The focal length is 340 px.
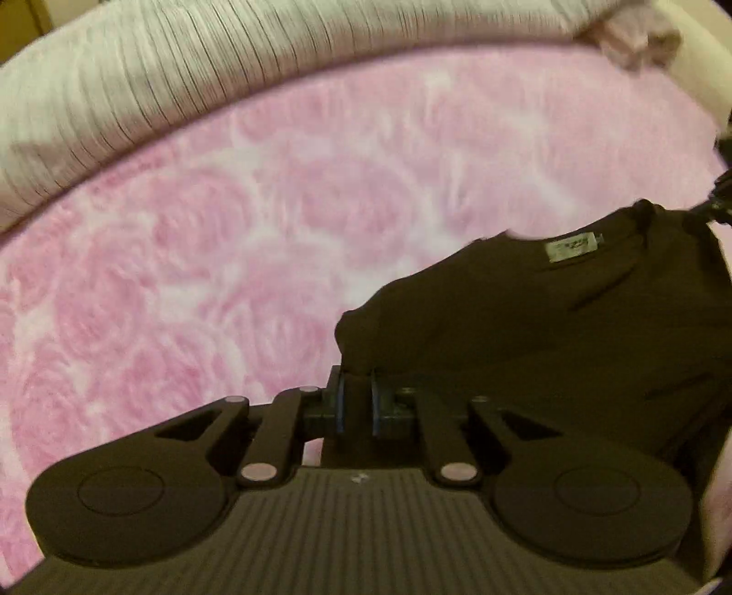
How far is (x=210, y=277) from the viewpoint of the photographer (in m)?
0.236

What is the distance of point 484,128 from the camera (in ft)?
1.058

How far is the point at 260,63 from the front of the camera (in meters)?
0.301

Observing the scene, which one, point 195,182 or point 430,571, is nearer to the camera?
point 430,571

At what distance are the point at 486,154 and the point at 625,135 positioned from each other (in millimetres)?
310

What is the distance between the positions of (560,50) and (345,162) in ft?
2.088

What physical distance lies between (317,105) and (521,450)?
1.214ft

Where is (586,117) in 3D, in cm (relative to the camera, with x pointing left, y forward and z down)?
(-32.5, 36.2, -27.2)

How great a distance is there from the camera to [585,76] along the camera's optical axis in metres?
0.437

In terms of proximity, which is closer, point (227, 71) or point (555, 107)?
point (227, 71)

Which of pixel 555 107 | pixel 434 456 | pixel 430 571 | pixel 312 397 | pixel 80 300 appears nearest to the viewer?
pixel 430 571

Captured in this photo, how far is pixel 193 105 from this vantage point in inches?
11.42

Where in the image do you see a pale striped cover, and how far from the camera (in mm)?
(220,69), 280 mm

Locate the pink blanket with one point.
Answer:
(229,284)

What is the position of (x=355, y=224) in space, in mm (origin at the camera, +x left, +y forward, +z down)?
(8, 255, -59)

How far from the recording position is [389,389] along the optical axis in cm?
11.2

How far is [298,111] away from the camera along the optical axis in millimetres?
319

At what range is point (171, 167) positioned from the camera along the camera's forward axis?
287 millimetres

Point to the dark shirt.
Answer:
(526,330)
